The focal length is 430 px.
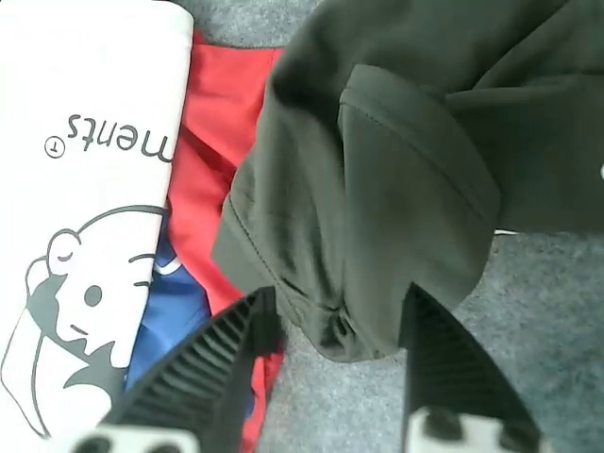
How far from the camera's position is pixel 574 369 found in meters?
0.200

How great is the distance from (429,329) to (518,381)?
0.436ft

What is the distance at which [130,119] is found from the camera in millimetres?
215

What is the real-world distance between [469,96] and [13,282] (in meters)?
0.245

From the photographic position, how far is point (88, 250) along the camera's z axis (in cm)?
21.3

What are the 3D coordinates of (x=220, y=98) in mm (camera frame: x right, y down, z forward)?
(-42, -68, 225)

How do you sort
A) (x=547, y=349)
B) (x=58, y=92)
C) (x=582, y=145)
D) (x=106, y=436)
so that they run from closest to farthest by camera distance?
(x=106, y=436) → (x=582, y=145) → (x=547, y=349) → (x=58, y=92)

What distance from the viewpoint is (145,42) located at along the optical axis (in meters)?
0.216

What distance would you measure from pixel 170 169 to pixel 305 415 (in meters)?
0.153

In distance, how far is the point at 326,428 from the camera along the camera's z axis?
0.236 m

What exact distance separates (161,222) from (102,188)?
1.33 inches

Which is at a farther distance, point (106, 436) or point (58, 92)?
point (58, 92)

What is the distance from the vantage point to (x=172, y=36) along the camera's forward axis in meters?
0.216

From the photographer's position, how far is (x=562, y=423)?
0.650ft

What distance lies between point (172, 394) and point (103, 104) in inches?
7.05

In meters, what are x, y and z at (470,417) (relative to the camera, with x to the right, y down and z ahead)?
(0.031, 0.034, 0.077)

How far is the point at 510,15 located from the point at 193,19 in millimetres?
164

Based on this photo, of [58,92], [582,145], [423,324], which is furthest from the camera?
[58,92]

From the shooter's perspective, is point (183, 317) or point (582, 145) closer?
point (582, 145)

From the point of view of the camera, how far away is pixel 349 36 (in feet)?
0.677

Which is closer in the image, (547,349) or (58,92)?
(547,349)

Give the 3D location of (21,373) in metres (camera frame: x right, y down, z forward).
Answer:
(-0.139, 0.073, 0.212)

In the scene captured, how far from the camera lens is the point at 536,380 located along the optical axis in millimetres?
204
